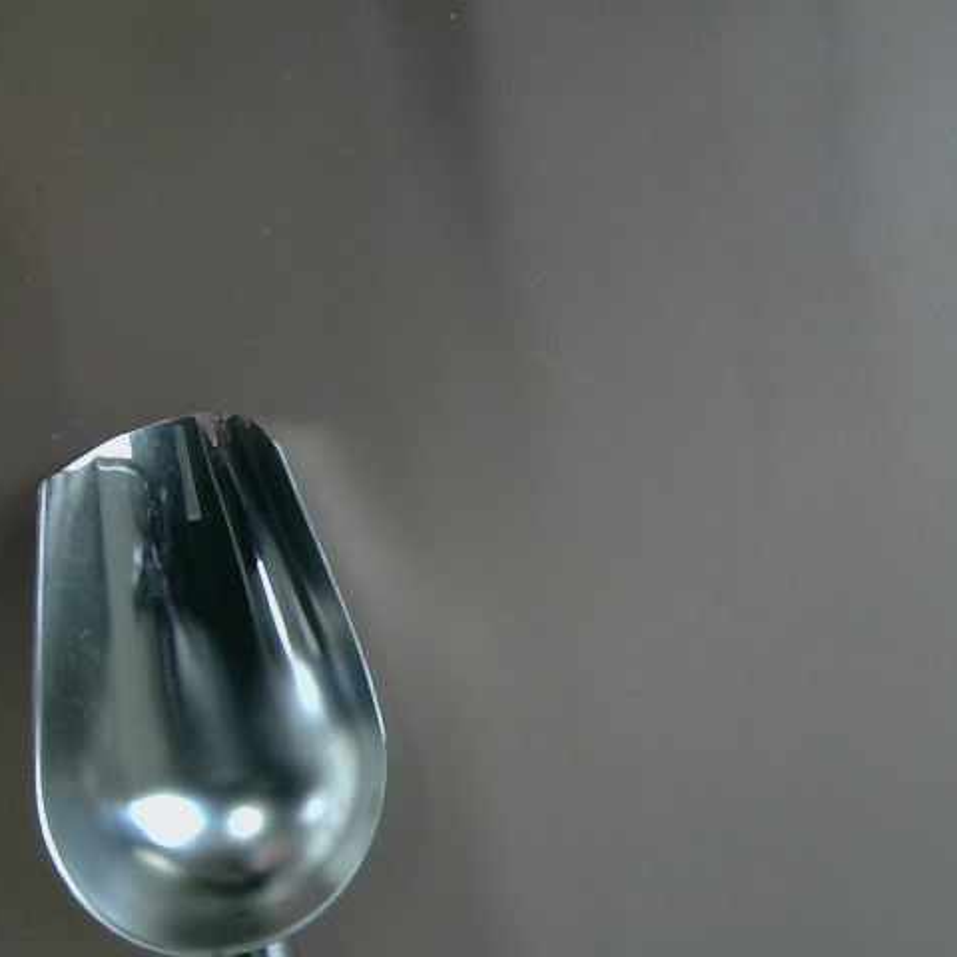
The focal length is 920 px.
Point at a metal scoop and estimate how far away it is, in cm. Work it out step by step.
Location: (210, 738)
Edge pixels: (36, 684), (369, 684)
Apparent size = 369 - 36 = 333 px
Real size ≈ 9.2 cm
Depth = focal length * real size / apparent size = 920 * 9.2 / 333 = 25.4 cm
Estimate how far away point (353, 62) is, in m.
0.27
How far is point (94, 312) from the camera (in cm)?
27.6
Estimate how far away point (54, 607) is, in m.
0.26
